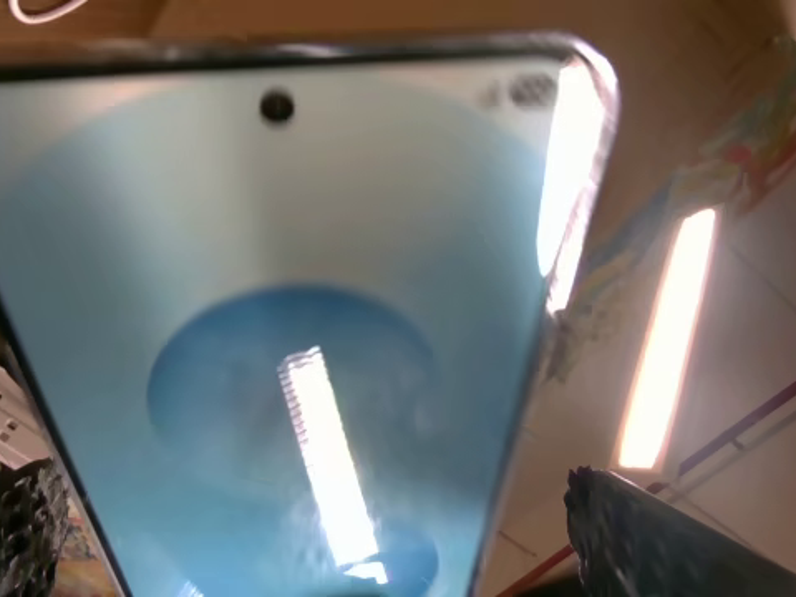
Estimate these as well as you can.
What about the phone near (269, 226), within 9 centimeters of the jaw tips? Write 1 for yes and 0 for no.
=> 1
